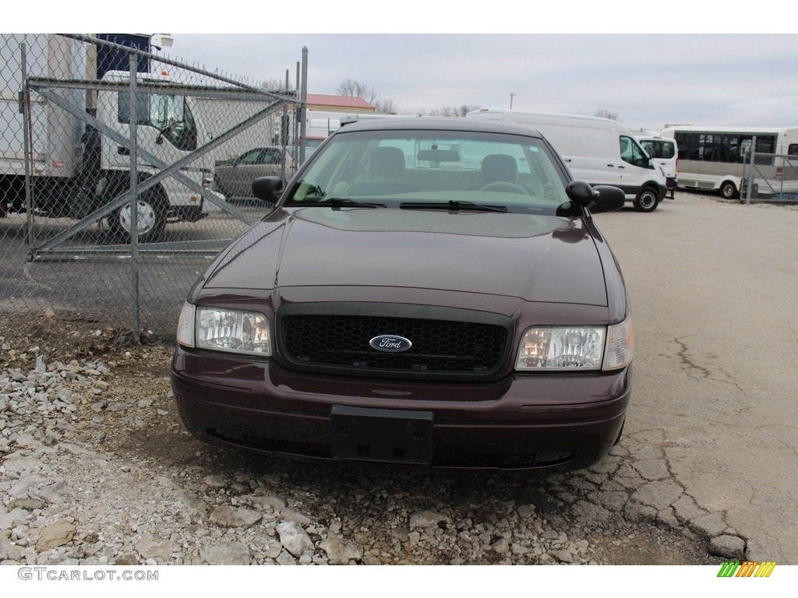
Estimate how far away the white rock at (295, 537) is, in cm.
261.7
